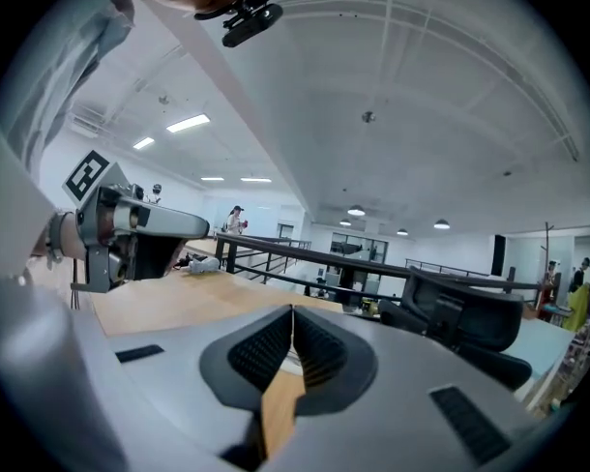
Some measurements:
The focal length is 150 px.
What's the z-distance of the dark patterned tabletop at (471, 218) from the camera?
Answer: No dark patterned tabletop in view, so I can't say.
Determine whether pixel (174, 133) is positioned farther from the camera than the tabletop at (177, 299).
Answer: yes
